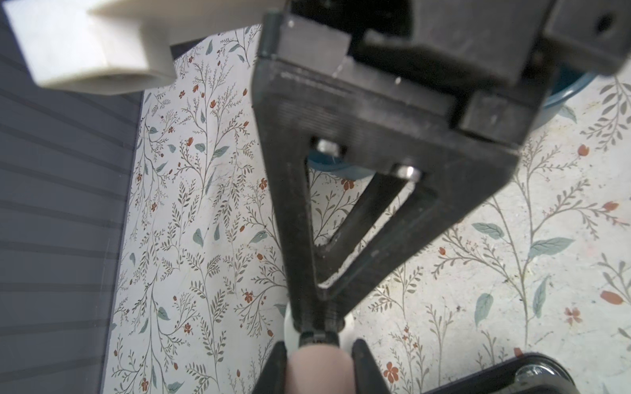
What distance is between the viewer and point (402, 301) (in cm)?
24.7

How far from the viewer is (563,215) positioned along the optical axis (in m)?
0.21

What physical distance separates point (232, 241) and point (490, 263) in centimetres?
29.9

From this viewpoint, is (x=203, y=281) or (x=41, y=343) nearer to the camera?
(x=203, y=281)

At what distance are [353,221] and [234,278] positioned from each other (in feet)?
0.91

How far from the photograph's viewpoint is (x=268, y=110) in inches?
2.41

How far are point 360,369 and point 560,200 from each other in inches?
9.01

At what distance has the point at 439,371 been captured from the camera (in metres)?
0.22

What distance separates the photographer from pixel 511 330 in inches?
8.02

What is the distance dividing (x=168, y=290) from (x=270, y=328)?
200 mm

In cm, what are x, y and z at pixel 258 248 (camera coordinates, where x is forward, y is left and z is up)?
(34.5, 7.4, -6.3)

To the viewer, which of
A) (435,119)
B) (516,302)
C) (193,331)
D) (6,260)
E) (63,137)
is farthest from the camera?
(63,137)

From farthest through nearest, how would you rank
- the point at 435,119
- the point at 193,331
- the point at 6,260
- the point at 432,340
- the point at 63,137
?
the point at 63,137, the point at 6,260, the point at 193,331, the point at 432,340, the point at 435,119

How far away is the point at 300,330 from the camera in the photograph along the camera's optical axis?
0.10m

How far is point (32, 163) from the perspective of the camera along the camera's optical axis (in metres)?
0.45

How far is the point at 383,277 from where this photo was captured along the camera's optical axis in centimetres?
8.8

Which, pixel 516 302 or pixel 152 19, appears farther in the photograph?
pixel 516 302

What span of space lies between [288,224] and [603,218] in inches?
9.82

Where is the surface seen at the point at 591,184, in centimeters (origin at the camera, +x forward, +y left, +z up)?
(20.3, -21.2, 0.9)

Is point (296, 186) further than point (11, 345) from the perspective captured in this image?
No

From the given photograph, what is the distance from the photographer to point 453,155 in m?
0.06

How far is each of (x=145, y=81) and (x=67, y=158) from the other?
22.63 inches

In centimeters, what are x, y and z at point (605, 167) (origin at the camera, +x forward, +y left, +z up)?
(20.2, -22.1, 2.1)
